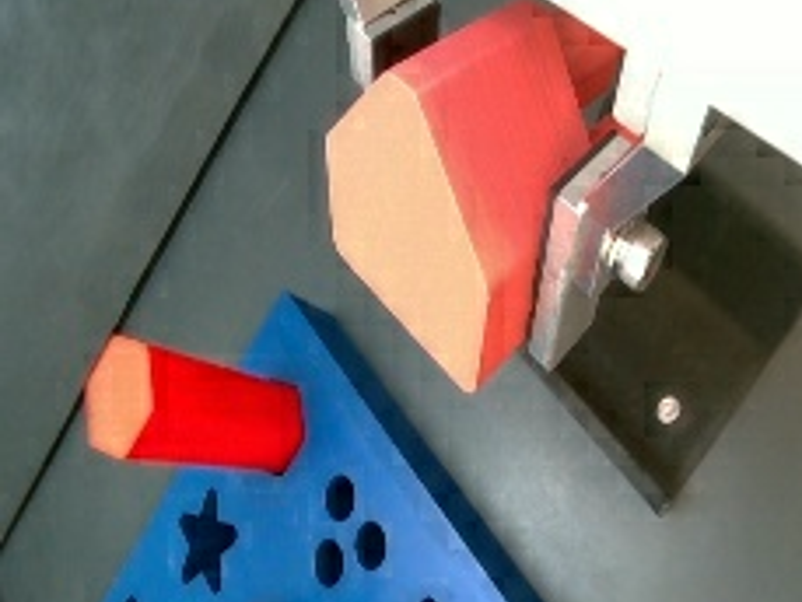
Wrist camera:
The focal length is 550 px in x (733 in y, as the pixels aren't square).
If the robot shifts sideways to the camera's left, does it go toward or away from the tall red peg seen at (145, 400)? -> toward
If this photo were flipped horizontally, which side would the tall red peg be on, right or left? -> right
